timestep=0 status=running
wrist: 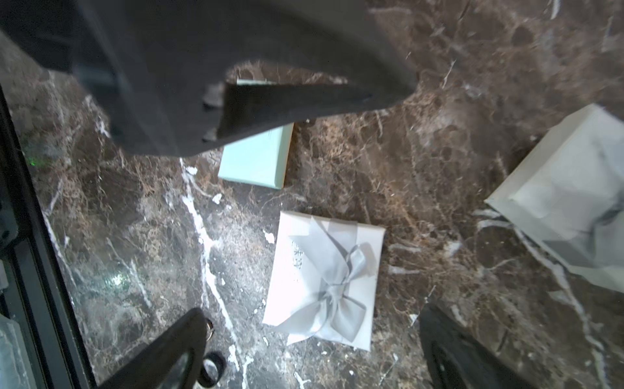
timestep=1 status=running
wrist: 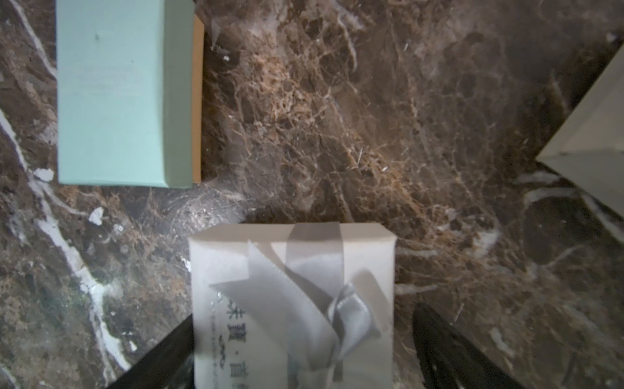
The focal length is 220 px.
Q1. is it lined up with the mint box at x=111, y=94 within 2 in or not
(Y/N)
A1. N.

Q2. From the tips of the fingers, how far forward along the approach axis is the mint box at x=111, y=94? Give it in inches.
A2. 1.2 in.

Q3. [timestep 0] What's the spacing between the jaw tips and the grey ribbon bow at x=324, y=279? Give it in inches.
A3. 1.9 in.

